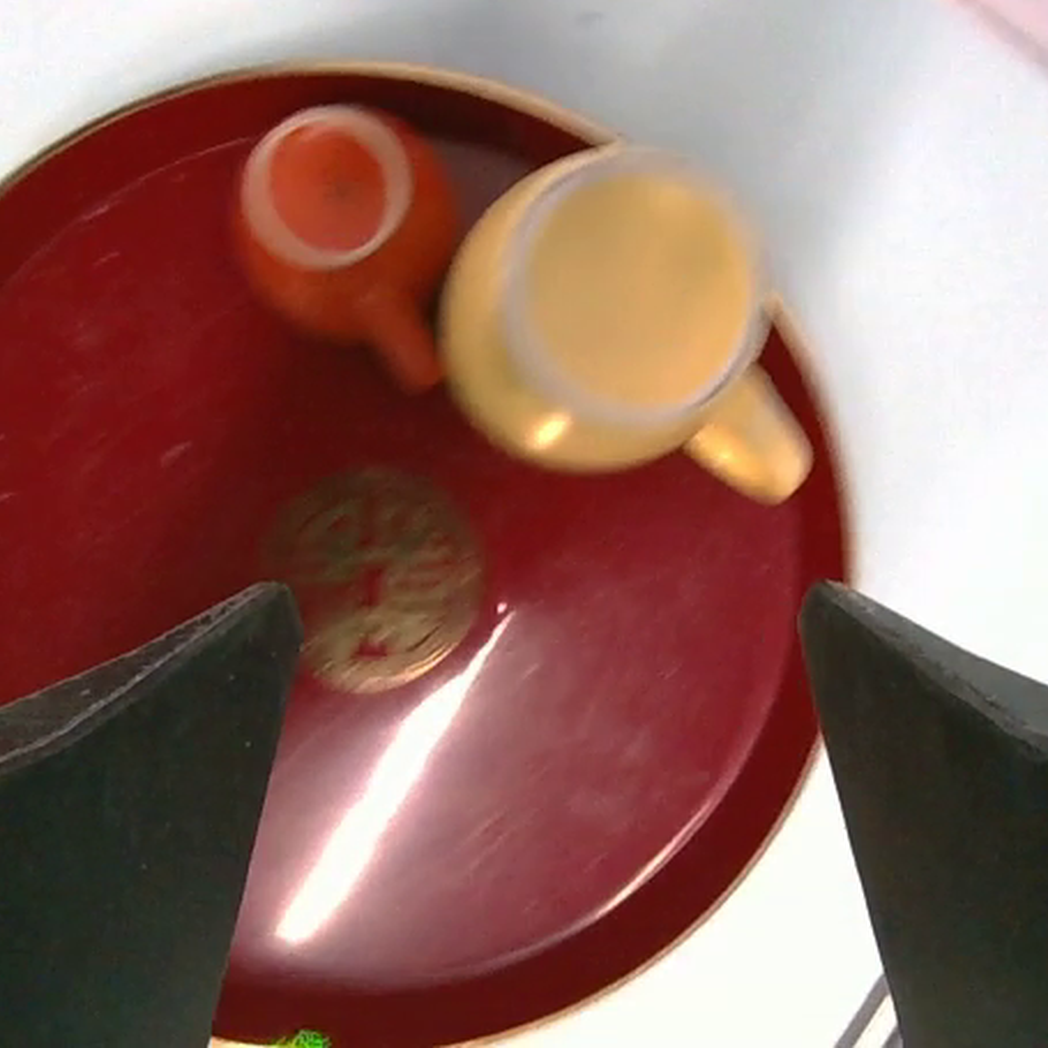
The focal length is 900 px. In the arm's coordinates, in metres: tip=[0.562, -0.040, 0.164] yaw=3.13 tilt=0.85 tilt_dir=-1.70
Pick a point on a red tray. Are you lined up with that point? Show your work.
Red tray: pixel (551, 726)
Spot straight below the gripper: (495, 533)
Error right in the picture ~ 0.018 m
Error up in the picture ~ -0.065 m
Picture right, in the arm's axes = (cos(yaw), sin(yaw)) = (cos(3.13), sin(3.13)) = (-1.000, 0.012)
Picture up, in the arm's axes = (-sin(yaw), cos(yaw)) = (-0.012, -1.000)
Move = error right * picture right + error up * picture up = 0.018 * (-1.000, 0.012) + (-0.065) * (-0.012, -1.000) = (-0.017, 0.065) m
New position = tip + move = (0.562, -0.040) + (-0.017, 0.065) = (0.545, 0.025) m
Distance to move = sqrt((-0.017)**2 + 0.065**2) = 0.067 m
Lined up (within 0.02 m)? 0.067 >= 0.02, so no
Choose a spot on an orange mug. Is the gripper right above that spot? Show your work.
Orange mug: pixel (346, 206)
Spot straight below the gripper: (495, 533)
Error right in the picture ~ -0.039 m
Error up in the picture ~ 0.088 m
Picture right, in the arm's axes = (cos(yaw), sin(yaw)) = (cos(3.13), sin(3.13)) = (-1.000, 0.012)
Picture up, in the arm's axes = (-sin(yaw), cos(yaw)) = (-0.012, -1.000)
Move = error right * picture right + error up * picture up = -0.039 * (-1.000, 0.012) + 0.088 * (-0.012, -1.000) = (0.038, -0.088) m
New position = tip + move = (0.562, -0.040) + (0.038, -0.088) = (0.600, -0.128) m
Distance to move = sqrt(0.038**2 + (-0.088)**2) = 0.096 m
Lined up (within 0.02 m)? 0.096 >= 0.02, so no
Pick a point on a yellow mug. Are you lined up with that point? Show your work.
Yellow mug: pixel (606, 293)
Spot straight below the gripper: (495, 533)
Error right in the picture ~ 0.017 m
Error up in the picture ~ 0.057 m
Picture right, in the arm's axes = (cos(yaw), sin(yaw)) = (cos(3.13), sin(3.13)) = (-1.000, 0.012)
Picture up, in the arm's axes = (-sin(yaw), cos(yaw)) = (-0.012, -1.000)
Move = error right * picture right + error up * picture up = 0.017 * (-1.000, 0.012) + 0.057 * (-0.012, -1.000) = (-0.018, -0.057) m
New position = tip + move = (0.562, -0.040) + (-0.018, -0.057) = (0.544, -0.097) m
Distance to move = sqrt((-0.018)**2 + (-0.057)**2) = 0.060 m
Lined up (within 0.02 m)? 0.060 >= 0.02, so no
